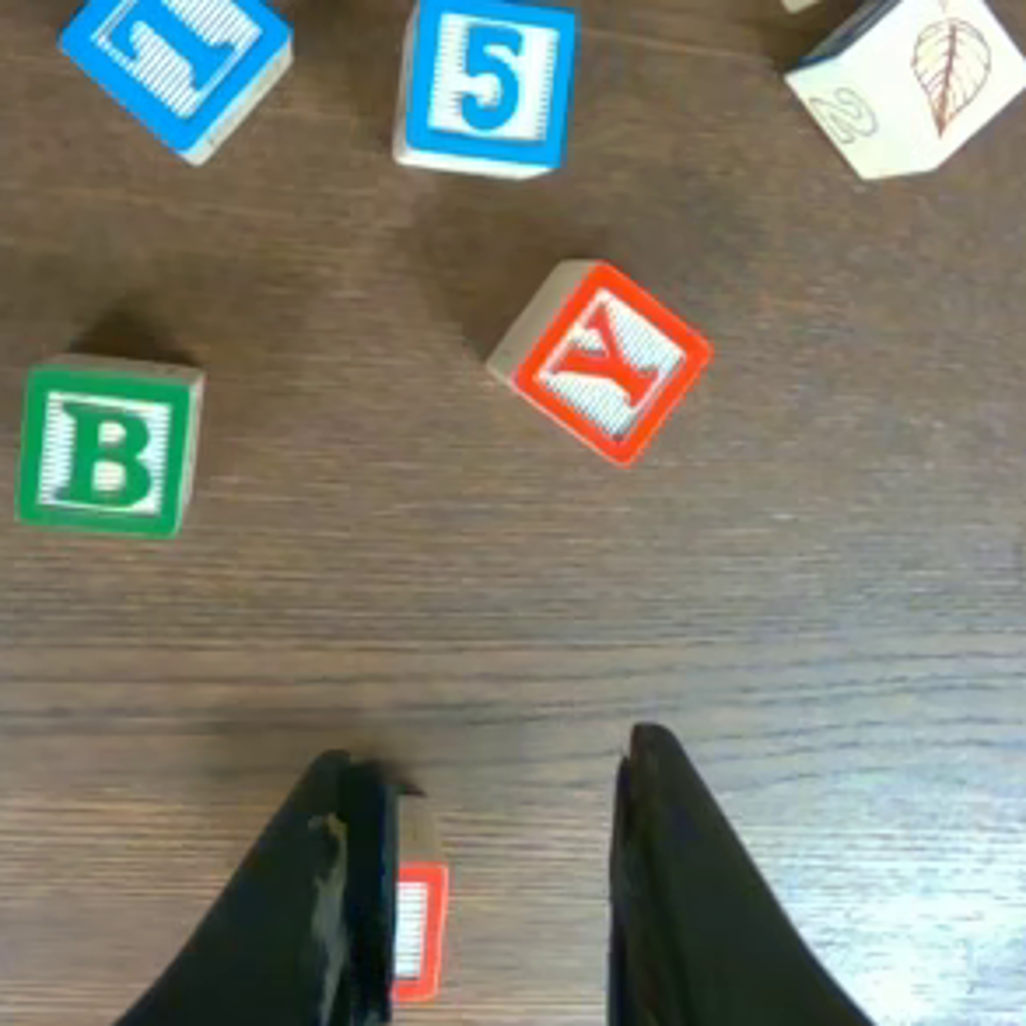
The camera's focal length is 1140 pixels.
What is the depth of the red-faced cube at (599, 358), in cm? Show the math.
Actual size ≈ 3.0 cm
Endpoints: (556, 417), (648, 294)
Size in pixels = √((648 - 556)² + (417 - 294)²) = 154 px
Depth = focal length × actual size / size in pixels = 1140 × 3.0 / 154 = 22.2 cm
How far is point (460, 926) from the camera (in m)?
0.267
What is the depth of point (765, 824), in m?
0.274
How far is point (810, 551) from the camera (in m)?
0.267
